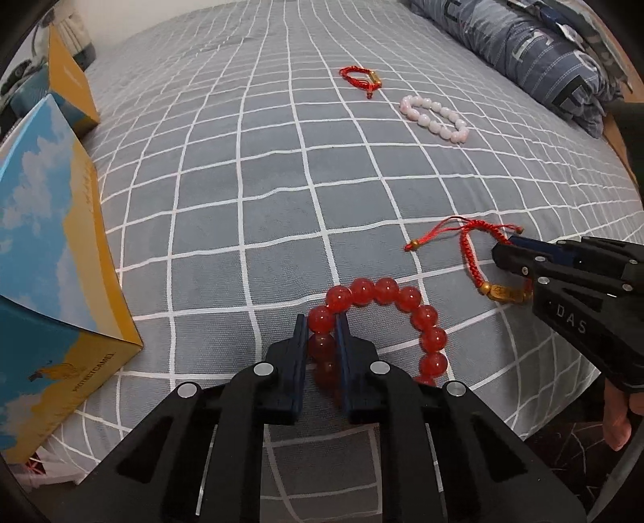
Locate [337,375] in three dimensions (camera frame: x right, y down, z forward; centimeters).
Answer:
(0.8, 5.2, 10.8)

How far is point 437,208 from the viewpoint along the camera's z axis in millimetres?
155

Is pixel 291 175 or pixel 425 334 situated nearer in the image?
pixel 425 334

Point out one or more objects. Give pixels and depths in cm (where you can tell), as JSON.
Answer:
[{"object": "red bead bracelet", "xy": [427, 318]}, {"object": "grey checked bedspread", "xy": [242, 193], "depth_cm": 15.5}, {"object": "yellow box", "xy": [69, 81]}]

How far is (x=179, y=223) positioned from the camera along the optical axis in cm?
14.5

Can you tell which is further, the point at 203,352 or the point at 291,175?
the point at 291,175

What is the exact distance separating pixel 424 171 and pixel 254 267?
0.463ft

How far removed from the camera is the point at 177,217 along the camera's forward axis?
5.79 inches

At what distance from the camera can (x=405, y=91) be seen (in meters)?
0.23

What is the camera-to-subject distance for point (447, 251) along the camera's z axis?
0.466 ft

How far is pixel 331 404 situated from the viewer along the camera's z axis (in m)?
0.10

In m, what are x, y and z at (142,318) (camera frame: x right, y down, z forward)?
(-0.110, 0.033, 0.122)

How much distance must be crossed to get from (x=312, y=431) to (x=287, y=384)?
4.6 cm

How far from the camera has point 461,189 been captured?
0.17m

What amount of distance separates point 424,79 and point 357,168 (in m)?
0.25

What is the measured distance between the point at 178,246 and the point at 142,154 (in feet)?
0.42

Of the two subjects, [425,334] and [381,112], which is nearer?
[425,334]

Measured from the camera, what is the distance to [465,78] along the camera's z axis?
28.9 cm
